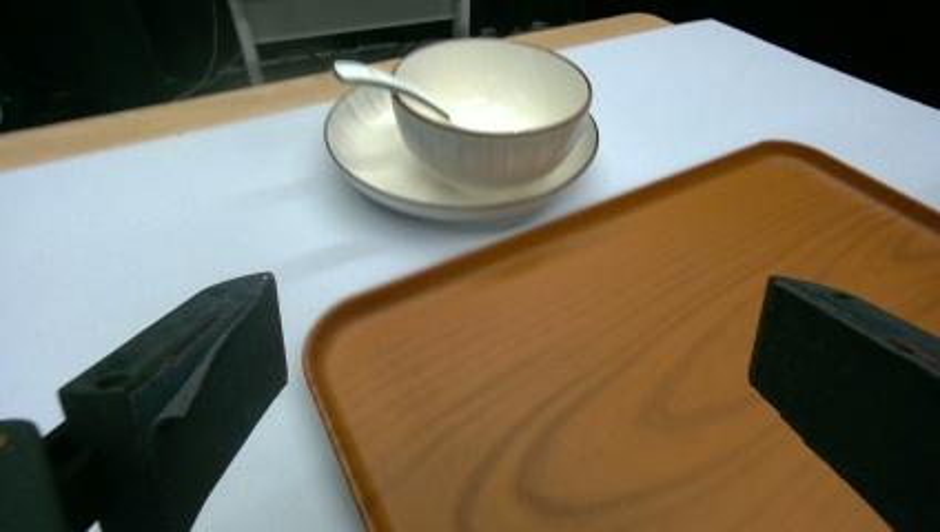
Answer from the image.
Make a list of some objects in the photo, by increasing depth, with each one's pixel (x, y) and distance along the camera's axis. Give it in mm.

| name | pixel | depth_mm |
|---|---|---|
| brown wooden tray | [586, 369] | 227 |
| white spoon | [351, 72] | 247 |
| white bowl | [515, 109] | 314 |
| white plate | [362, 136] | 338 |

